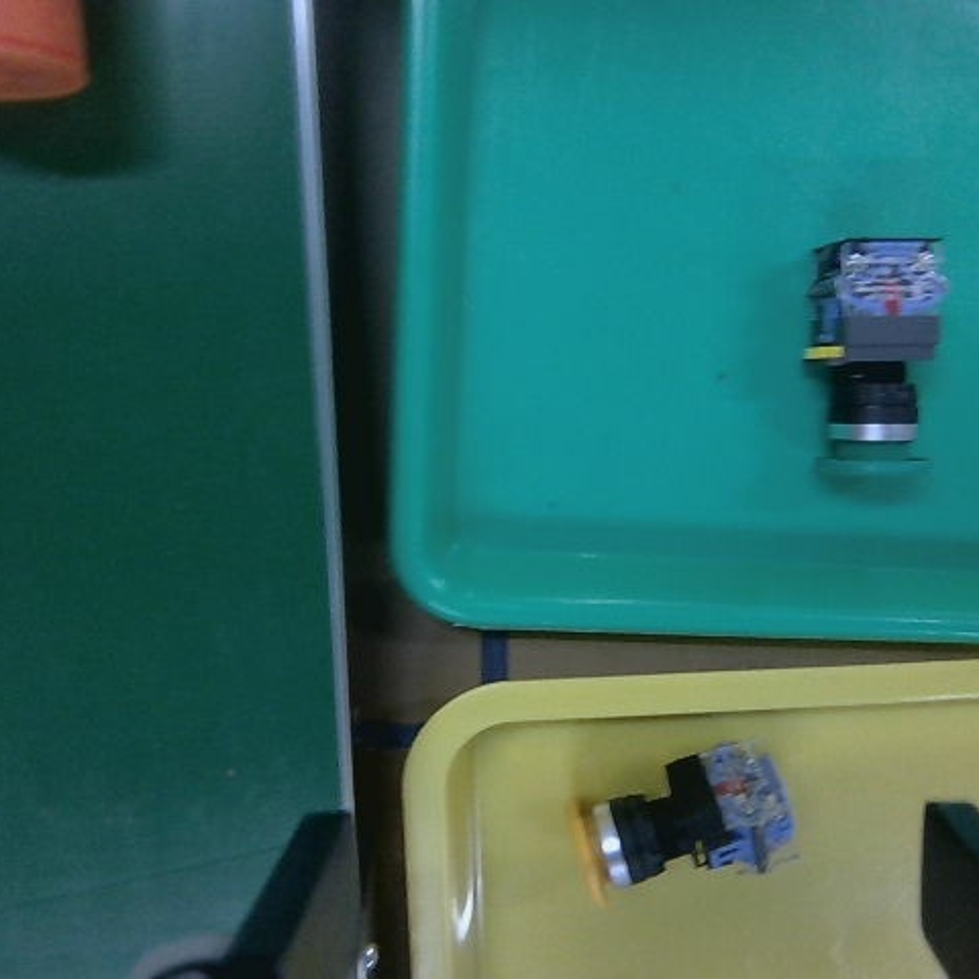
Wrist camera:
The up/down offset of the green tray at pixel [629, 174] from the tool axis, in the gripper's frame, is 14.8 centimetres up.
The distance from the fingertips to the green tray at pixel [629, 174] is 22.4 centimetres.
